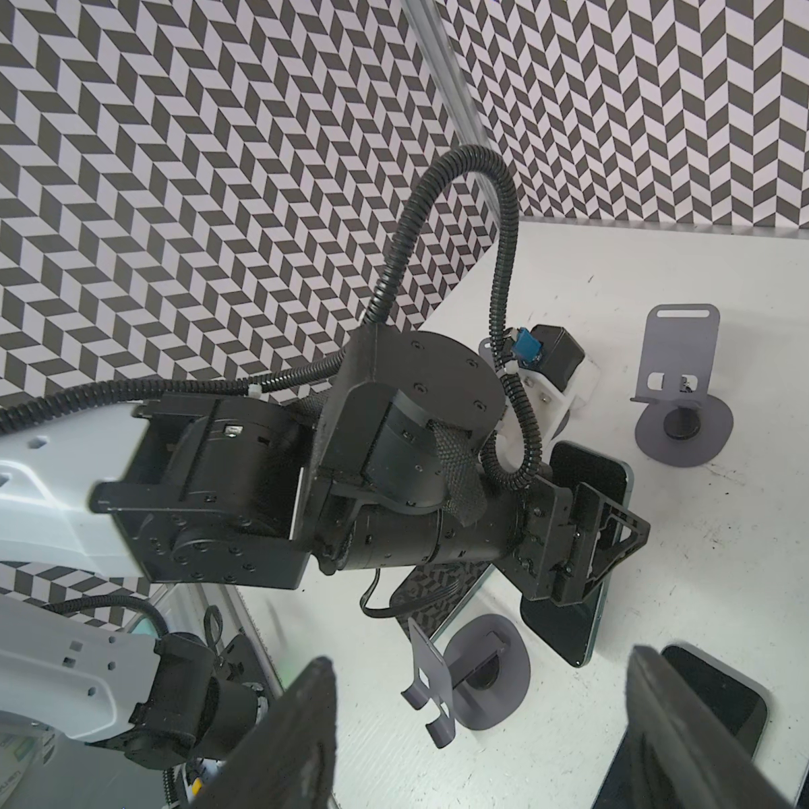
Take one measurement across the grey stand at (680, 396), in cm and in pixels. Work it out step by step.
Actual size ≈ 14.0 cm
Edges: (673, 304), (687, 466)
Apparent size = √((687 - 673)² + (466 - 304)²) = 163 px
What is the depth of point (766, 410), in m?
0.413
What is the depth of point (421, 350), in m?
0.196
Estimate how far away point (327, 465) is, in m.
0.194
